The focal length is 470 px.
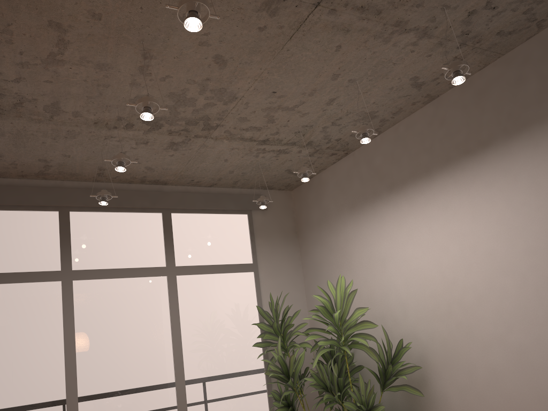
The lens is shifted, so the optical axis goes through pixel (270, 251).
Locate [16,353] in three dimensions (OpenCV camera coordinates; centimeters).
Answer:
(-226, 91, 421)

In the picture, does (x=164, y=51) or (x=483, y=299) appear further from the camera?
(x=483, y=299)

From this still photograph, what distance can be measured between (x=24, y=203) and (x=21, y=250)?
0.45 meters

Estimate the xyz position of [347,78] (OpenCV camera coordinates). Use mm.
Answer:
(549, -1236, 3386)

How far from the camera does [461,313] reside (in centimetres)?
369

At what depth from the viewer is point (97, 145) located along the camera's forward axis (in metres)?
4.00

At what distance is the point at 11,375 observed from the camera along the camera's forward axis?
4.15m

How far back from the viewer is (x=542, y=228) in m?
3.10

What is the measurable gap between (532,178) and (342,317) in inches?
68.9

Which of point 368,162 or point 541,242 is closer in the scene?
point 541,242

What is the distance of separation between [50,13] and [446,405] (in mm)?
3828

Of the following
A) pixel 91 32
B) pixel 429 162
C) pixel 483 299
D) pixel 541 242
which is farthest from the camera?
pixel 429 162

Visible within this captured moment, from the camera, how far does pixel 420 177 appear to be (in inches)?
159

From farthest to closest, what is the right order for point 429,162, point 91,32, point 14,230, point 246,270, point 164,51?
point 246,270
point 14,230
point 429,162
point 164,51
point 91,32

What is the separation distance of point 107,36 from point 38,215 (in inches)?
96.9

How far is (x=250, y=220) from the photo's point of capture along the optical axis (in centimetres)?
556

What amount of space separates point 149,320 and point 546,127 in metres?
3.80

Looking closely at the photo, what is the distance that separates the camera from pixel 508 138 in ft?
10.8

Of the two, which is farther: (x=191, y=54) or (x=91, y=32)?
(x=191, y=54)

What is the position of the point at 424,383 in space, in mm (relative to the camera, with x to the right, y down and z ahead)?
(1316, 1132, 4050)

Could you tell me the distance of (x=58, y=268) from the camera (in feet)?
14.8

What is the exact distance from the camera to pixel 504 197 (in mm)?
3340

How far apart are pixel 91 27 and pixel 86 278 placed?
8.74 feet
